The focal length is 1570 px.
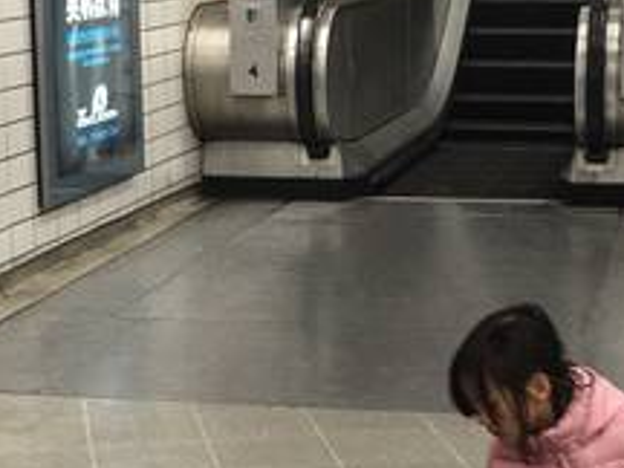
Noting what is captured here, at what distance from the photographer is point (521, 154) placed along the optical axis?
31.4 feet

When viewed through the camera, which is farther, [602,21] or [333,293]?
[602,21]

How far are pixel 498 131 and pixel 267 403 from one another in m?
5.76

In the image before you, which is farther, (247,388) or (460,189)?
(460,189)

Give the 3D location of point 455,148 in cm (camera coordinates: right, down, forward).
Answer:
(90, -54, 991)

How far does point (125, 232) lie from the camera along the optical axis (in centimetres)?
730

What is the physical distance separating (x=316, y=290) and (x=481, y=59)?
4.97 metres

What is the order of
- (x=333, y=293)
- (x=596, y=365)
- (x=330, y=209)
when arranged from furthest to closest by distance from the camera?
1. (x=330, y=209)
2. (x=333, y=293)
3. (x=596, y=365)

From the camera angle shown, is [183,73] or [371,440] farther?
[183,73]

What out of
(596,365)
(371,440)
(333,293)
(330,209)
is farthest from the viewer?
(330,209)

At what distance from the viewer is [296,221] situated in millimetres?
7753

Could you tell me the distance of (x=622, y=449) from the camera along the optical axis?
8.49 ft

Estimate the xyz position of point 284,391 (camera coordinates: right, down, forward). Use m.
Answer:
(-0.08, 0.48, 4.77)

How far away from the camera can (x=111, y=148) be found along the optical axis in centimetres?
706

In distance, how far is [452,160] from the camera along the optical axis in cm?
951

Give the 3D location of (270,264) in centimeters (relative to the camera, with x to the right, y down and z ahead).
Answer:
(-18, 13, 668)

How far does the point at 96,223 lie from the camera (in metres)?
7.11

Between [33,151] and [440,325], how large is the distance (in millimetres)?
1879

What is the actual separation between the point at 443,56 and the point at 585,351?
18.3 feet

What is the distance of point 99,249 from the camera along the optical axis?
6882mm

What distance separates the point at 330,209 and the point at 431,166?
1434 millimetres

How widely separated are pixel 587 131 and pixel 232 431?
4.33 m

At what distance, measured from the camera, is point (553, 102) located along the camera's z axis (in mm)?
10155
